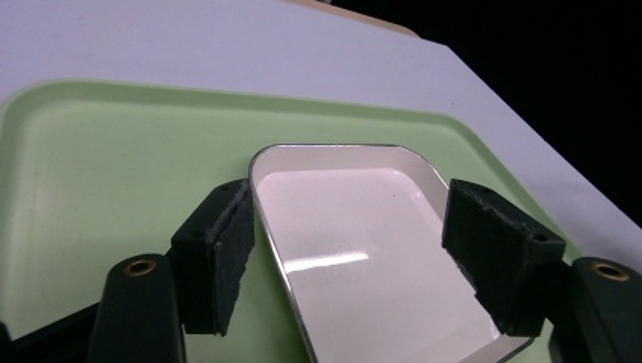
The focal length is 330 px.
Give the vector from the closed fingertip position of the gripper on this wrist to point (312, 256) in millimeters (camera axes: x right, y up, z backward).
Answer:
(-14, -34, -71)

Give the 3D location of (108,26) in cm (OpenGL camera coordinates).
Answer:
(-16.4, 12.0, -25.1)

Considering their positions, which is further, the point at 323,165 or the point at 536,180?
the point at 536,180

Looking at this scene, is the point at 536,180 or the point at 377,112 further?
the point at 536,180

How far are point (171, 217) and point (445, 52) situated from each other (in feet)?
1.854

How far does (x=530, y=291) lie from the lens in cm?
7.1

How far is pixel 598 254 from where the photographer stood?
318mm

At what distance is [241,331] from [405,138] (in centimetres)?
22.8

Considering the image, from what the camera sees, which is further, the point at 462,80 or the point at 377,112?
the point at 462,80

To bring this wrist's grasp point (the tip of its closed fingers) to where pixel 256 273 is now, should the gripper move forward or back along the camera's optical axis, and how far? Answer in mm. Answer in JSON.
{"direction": "forward", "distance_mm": 51}

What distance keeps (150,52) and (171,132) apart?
3.73 inches

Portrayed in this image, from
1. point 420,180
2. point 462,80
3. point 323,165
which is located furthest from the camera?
point 462,80

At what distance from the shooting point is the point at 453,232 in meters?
0.101

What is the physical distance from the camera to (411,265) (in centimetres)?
21.0

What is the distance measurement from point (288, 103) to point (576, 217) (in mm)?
334

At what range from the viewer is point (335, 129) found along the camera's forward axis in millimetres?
272

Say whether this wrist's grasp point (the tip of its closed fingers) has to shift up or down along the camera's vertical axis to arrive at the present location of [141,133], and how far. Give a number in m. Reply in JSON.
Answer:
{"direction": "up", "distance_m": 0.035}

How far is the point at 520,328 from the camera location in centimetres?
7.4

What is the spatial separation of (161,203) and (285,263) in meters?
0.071

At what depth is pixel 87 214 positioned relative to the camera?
149 millimetres

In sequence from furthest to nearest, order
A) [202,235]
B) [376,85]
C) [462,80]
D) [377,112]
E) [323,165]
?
[462,80] > [376,85] > [377,112] > [323,165] > [202,235]

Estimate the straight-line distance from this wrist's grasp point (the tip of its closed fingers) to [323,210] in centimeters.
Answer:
9.7

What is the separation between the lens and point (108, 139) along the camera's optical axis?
179mm

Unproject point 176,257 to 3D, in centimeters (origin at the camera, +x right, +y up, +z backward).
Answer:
(-3.0, -1.6, -6.8)

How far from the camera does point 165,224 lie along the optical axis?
16.1cm

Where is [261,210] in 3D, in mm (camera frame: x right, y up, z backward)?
(-32, -16, -179)

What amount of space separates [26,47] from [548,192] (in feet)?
1.578
